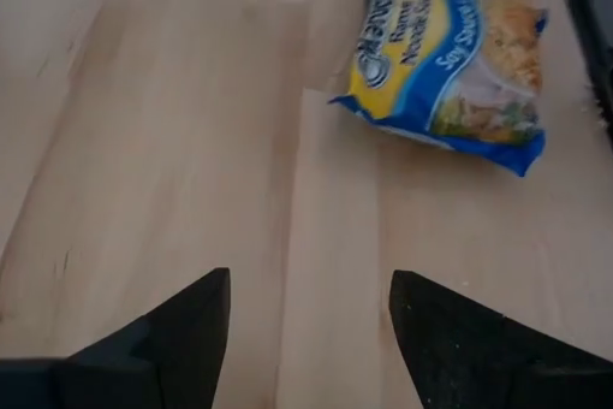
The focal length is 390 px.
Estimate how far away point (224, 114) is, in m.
0.238
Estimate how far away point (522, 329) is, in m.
0.070
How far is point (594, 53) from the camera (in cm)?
28.9
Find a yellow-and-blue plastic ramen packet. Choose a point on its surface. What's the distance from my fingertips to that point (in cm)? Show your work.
Where the fingertips would meet: pixel (315, 288), depth ≈ 11.0 cm
Yellow-and-blue plastic ramen packet: pixel (446, 84), depth ≈ 20.8 cm
Forward = object depth - fingertip depth = 20.8 - 11.0 = 9.8 cm
Right of the fingertips ≈ 8.0 cm
Down from the fingertips ≈ -9.2 cm
Distance = sqrt(forward^2 + right^2 + down^2) = sqrt(9.8^2 + 8.0^2 + (-9.2)^2) = 15.6 cm
